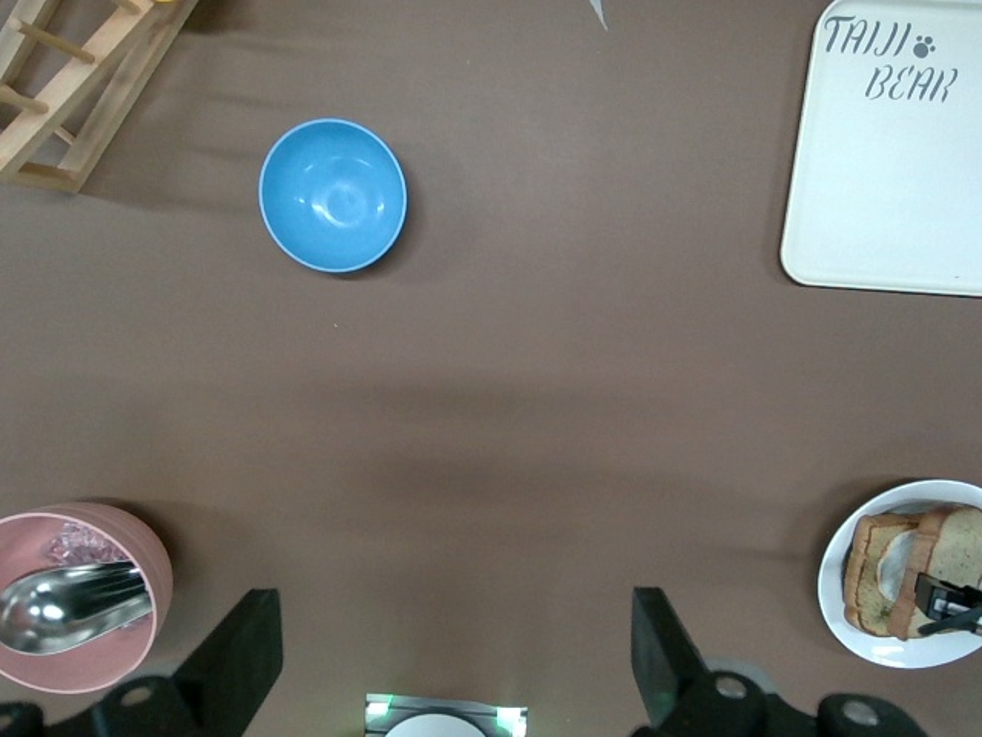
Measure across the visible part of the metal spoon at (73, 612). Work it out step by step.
True size ≈ 8.2 cm
Endpoints: (64, 567), (80, 644)
Size in the image = √((80 - 64)² + (644 - 567)²) = 79 px
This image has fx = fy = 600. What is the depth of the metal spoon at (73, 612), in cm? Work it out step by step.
Depth = focal length · true size / size in the image = 600 · 8.2 / 79 = 62.3 cm
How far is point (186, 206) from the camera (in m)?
0.58
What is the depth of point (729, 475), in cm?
63.8
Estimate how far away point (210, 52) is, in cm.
55.4
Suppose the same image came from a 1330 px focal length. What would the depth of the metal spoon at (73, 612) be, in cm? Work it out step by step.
Depth = focal length · true size / size in the image = 1330 · 8.2 / 79 = 138.1 cm
